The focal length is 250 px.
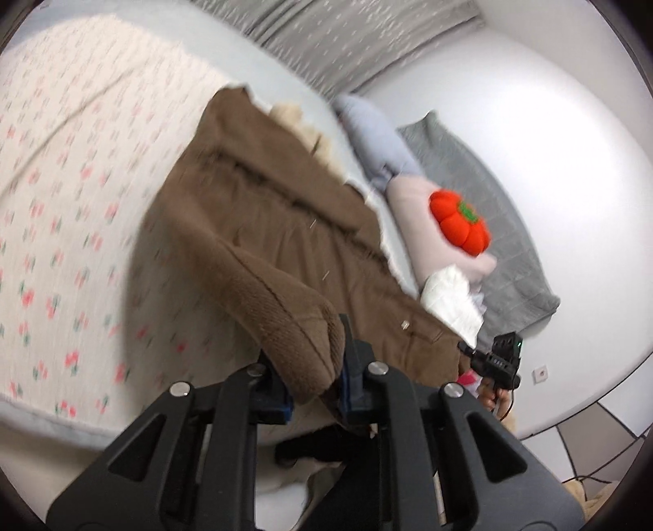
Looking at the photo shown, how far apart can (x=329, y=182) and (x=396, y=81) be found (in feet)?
7.894

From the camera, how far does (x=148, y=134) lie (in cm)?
25.9

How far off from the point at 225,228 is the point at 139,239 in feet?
0.329

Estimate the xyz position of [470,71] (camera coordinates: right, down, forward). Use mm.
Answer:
(1448, -1787, 1524)

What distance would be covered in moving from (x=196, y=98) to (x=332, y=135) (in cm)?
76.9

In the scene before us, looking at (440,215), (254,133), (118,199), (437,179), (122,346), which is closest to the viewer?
(122,346)

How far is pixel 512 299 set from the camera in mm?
1032

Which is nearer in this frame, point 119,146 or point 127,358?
point 127,358

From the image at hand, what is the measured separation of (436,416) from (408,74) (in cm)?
290.2

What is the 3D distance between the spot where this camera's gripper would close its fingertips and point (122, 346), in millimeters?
166

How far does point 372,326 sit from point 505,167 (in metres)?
1.717

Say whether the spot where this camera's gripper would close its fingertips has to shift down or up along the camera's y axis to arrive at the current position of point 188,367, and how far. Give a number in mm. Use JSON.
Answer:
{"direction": "down", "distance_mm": 62}

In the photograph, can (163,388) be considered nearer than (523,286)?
Yes

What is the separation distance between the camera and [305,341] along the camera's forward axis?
0.080 meters

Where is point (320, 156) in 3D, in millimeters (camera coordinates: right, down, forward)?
(9, -254, 575)

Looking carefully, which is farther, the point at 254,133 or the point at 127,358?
the point at 254,133

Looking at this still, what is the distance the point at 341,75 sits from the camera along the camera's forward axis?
2.010 m

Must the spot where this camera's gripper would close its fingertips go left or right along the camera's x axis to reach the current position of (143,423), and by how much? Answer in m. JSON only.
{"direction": "left", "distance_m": 0.051}

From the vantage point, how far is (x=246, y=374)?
0.078 meters

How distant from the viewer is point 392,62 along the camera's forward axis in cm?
191.1

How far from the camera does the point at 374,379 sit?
2.96 inches

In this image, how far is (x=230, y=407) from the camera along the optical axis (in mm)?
61

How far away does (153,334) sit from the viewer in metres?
0.180

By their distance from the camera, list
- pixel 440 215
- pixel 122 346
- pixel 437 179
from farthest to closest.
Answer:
pixel 437 179 > pixel 440 215 > pixel 122 346

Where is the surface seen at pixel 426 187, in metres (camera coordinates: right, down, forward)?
(0.522, -0.351, 1.089)

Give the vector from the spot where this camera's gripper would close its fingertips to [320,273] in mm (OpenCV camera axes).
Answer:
(5, -16, 244)

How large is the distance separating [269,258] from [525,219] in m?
1.699
